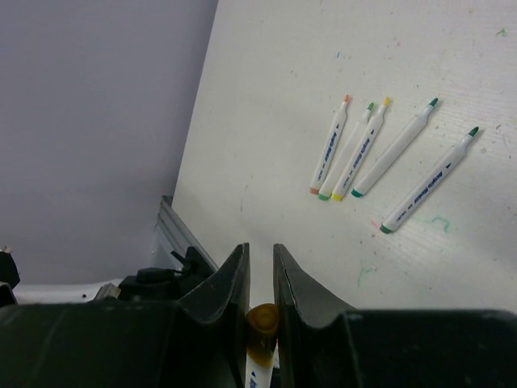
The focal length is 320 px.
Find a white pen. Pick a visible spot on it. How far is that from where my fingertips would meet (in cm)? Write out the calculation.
Where the fingertips would meet: at (261, 237), depth ≈ 14.9 cm
White pen: at (417, 124), depth ≈ 27.2 cm
Forward = object depth − fingertip depth = 27.2 − 14.9 = 12.3 cm
Right of the fingertips ≈ 13.3 cm
Down from the fingertips ≈ -8.2 cm
Total distance = √(forward² + right² + down²) = √(12.3² + 13.3² + (-8.2)²) = 19.9 cm
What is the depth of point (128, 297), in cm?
42.8
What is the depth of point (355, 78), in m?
0.336
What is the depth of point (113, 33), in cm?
56.1
